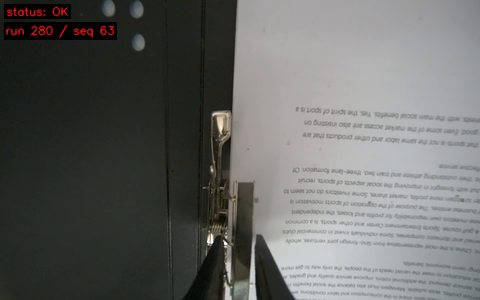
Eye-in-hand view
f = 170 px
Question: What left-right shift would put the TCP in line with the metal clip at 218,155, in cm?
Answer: Around 1.1 centimeters to the left.

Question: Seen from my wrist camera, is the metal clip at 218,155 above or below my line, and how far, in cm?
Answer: A correction of 4.1 centimeters up.

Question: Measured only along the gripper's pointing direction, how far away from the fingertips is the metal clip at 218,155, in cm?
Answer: 2.6 centimeters ahead.

